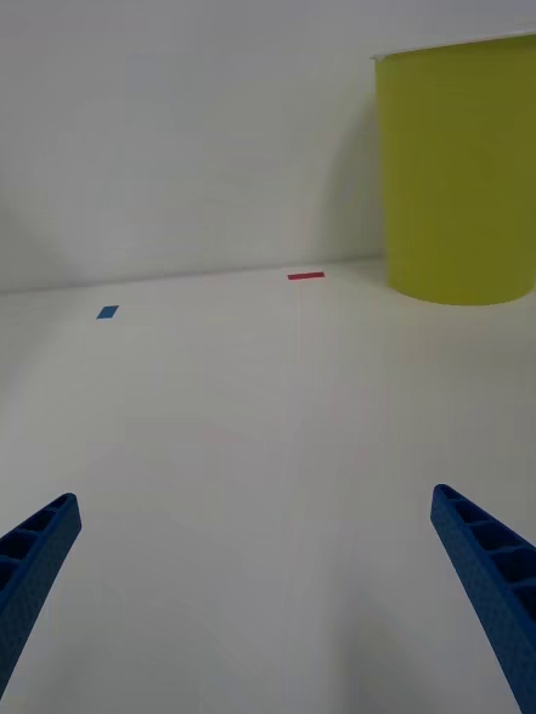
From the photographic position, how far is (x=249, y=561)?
0.791 feet

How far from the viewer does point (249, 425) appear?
0.345 metres

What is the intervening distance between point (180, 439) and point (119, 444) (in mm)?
44

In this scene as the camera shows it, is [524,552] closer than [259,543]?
Yes

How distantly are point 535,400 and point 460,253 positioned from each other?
18.3 cm

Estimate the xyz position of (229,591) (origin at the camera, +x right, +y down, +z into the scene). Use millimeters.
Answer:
(-19, 113, 226)

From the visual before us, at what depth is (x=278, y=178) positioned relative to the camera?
59.3 centimetres

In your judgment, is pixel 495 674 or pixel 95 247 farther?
pixel 95 247

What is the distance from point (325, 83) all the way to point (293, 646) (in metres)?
0.553

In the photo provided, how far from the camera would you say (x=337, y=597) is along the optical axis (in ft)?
0.719

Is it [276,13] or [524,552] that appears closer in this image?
[524,552]

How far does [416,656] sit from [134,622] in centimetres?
12.5

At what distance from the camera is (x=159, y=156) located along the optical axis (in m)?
0.575

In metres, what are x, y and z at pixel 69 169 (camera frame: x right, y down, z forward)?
(-0.241, -0.228, 0.578)

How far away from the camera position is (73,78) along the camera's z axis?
1.739 ft

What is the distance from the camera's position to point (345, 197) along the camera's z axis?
608mm

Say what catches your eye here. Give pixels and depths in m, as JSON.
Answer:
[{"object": "light green bin", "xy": [467, 170], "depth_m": 0.428}]

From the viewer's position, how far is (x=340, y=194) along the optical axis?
0.605m
